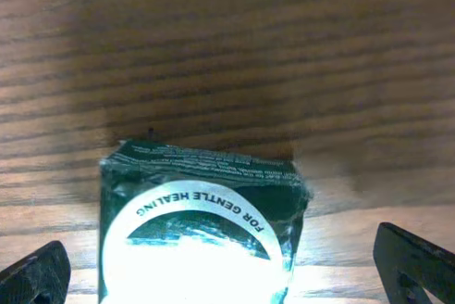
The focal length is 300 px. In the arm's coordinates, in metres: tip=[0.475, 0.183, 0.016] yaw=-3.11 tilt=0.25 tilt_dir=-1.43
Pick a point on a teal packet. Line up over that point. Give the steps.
Teal packet: at (202, 207)
Where the gripper would land: (211, 259)
Offset right in the image ~ -0.002 m
Offset up in the image ~ 0.019 m
Image right, in the arm's axes = (cos(yaw), sin(yaw)) = (cos(-3.11), sin(-3.11)) = (-1.000, -0.032)
Image up, in the arm's axes = (-sin(yaw), cos(yaw)) = (0.032, -1.000)
Move = offset right * image right + offset up * image up = -0.002 * (-1.000, -0.032) + 0.019 * (0.032, -1.000) = (0.003, -0.019) m
Target = tip + move = (0.475, 0.183) + (0.003, -0.019) = (0.478, 0.164) m
Distance to move = sqrt(0.003**2 + (-0.019)**2) = 0.019 m
Lined up before the move (within 0.02 m)? 0.019 < 0.02, so yes
